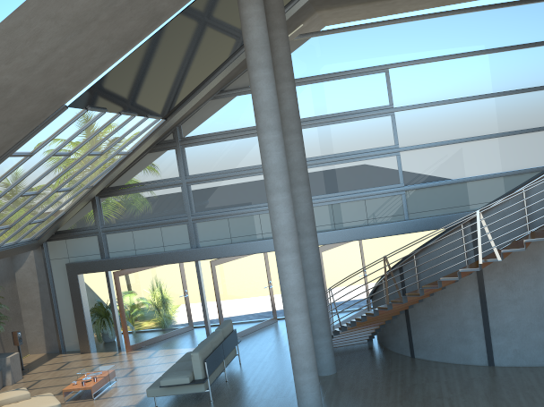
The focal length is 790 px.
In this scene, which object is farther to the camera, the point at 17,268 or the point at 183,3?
the point at 17,268

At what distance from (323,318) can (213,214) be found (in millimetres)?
5232

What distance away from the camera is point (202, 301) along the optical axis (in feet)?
61.6

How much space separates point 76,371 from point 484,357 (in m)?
9.19

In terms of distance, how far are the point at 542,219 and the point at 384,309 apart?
292 centimetres

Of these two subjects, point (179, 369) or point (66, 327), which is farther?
point (66, 327)

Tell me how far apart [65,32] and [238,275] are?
9969mm

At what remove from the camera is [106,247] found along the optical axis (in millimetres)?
19508

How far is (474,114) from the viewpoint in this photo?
17.7m

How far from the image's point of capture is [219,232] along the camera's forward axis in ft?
61.1

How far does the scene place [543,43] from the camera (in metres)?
17.6

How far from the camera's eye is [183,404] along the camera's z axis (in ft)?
45.2

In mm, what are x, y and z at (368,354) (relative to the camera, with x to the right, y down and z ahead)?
(1882, 2946, 15309)

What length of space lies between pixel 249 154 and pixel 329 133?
189 cm

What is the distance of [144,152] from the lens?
1887cm

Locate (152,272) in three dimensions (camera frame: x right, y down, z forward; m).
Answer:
(-2.97, 1.73, 19.86)

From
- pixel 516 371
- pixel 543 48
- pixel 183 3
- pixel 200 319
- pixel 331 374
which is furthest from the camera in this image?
pixel 200 319

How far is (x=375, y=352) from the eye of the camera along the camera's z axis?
15.4m

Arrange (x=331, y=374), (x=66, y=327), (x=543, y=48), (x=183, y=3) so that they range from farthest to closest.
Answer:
(x=66, y=327) > (x=543, y=48) > (x=331, y=374) > (x=183, y=3)

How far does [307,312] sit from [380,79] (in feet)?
24.7

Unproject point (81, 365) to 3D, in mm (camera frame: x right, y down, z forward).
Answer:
(-4411, 3752, 18341)

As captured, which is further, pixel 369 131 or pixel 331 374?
pixel 369 131

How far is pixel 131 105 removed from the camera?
47.7 ft
